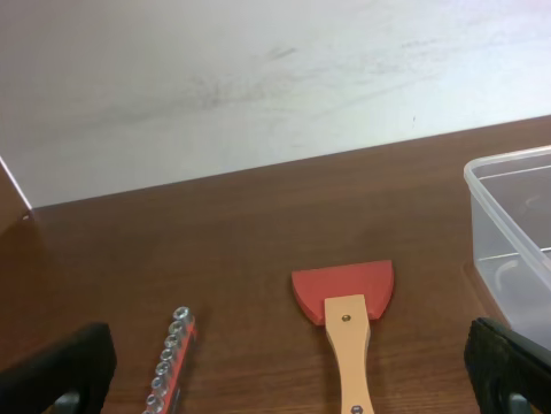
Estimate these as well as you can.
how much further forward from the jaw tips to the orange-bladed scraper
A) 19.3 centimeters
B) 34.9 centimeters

A

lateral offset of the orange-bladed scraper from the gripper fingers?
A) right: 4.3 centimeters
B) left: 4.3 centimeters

A

